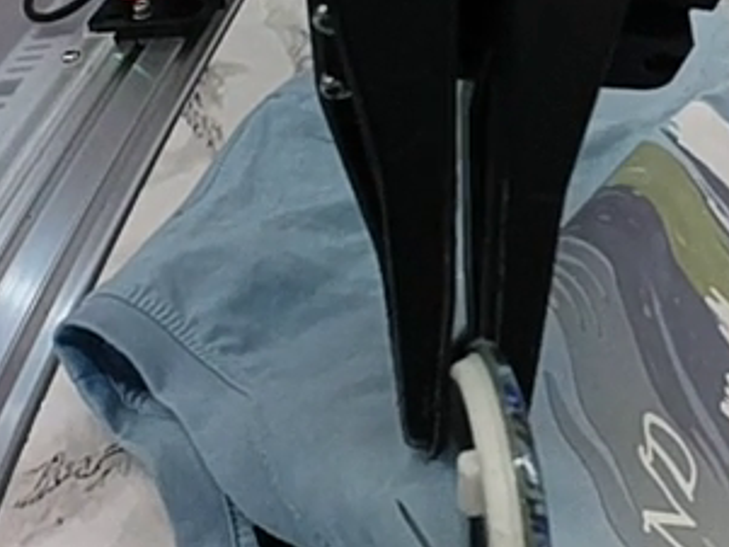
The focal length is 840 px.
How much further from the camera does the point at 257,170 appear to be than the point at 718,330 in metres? 0.082 m
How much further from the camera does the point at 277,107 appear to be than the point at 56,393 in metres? 0.064 m
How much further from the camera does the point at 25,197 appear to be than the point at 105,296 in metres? 0.101 m
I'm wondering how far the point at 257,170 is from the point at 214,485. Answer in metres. 0.133 m
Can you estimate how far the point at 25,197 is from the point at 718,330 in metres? 0.275 m
